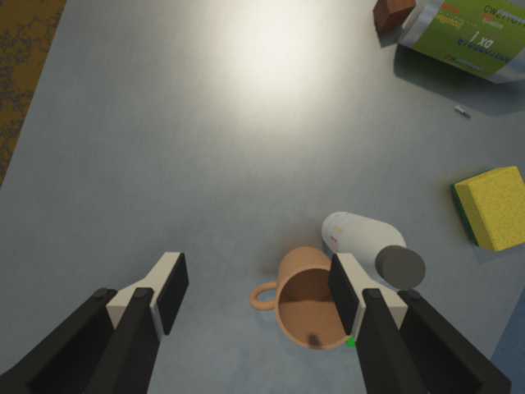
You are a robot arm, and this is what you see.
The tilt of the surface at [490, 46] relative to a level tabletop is 50 degrees.
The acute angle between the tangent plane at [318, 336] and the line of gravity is 1 degree.
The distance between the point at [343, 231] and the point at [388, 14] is 29.0 cm.
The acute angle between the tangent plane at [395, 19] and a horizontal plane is 90 degrees.
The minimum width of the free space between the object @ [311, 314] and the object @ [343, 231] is 0.8 cm.
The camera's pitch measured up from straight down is 5 degrees.
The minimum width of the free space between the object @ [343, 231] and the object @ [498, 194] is 13.3 cm.
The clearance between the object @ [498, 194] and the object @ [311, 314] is 18.9 cm.
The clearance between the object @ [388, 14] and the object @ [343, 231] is 26.1 cm.
